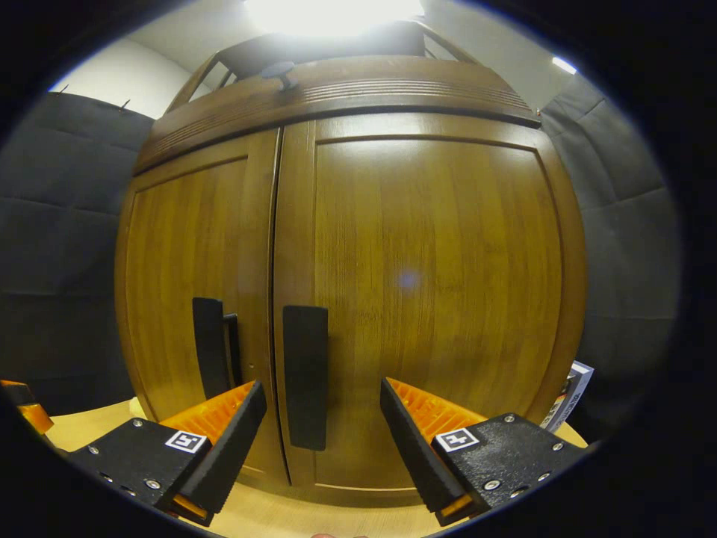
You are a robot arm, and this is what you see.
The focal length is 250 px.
**Estimate how far the surface at (157, 262) lies from the surface at (386, 365) in the physical scene.
1. 426mm 2. 258mm 3. 156mm 4. 703mm**
2

**what depth is the surface at (386, 365) at
1. 96mm 2. 165mm 3. 56mm 4. 284mm**
2

**If I'm looking through this camera, how far away is the surface at (157, 262)?
1. 97mm 2. 68mm 3. 137mm 4. 194mm**
4

**Which is nearer in depth, the surface at (426, 135) or the surface at (166, 161)?
1. the surface at (426, 135) 2. the surface at (166, 161)**
1

